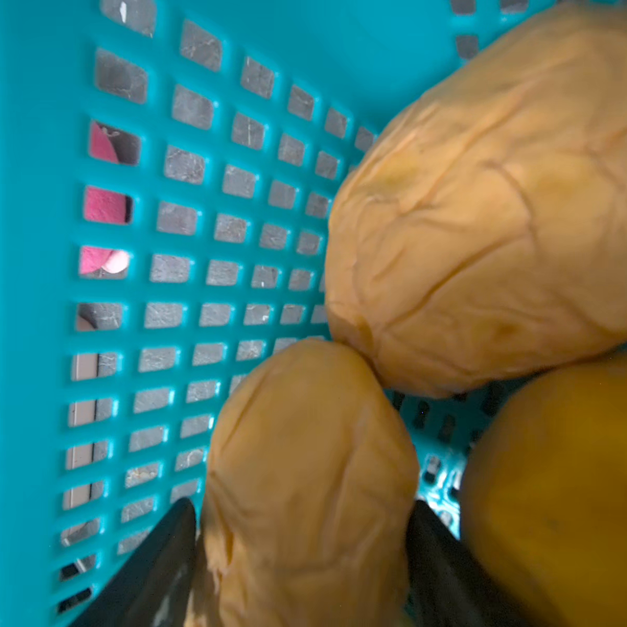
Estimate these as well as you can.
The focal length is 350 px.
[request] To slide the potato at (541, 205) away from the centre of the photo, which side of it should I push, left or right?
[reply] left
[request] If the photo were rotated a quarter turn counterclockwise, would the potato end up nearer the bottom or top?
[reply] top
